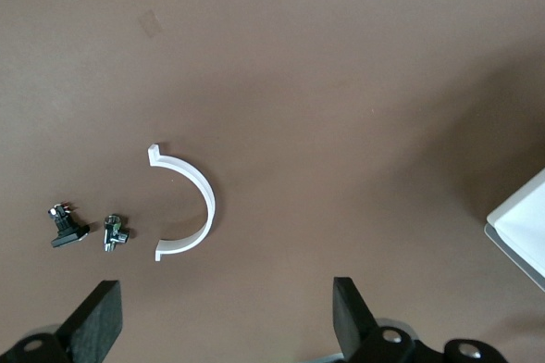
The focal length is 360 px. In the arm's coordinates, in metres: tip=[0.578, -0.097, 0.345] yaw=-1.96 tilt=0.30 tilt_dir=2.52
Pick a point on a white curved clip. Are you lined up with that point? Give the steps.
White curved clip: pixel (211, 203)
Spot straight below the gripper: (262, 101)
Gap right in the image ≈ -0.076 m
Gap up in the image ≈ -0.153 m
Image right, in the arm's axes = (cos(yaw), sin(yaw)) = (cos(-1.96), sin(-1.96)) = (-0.379, -0.925)
Image up, in the arm's axes = (-sin(yaw), cos(yaw)) = (0.925, -0.379)
Move = gap right * image right + gap up * image up = -0.076 * (-0.379, -0.925) + (-0.153) * (0.925, -0.379) = (-0.113, 0.128) m
Goal = tip + move = (0.578, -0.097) + (-0.113, 0.128) = (0.465, 0.031) m
Distance to move = sqrt((-0.113)^2 + 0.128^2) = 0.171 m
Lined up (within 0.02 m)? 0.171 >= 0.02, so no
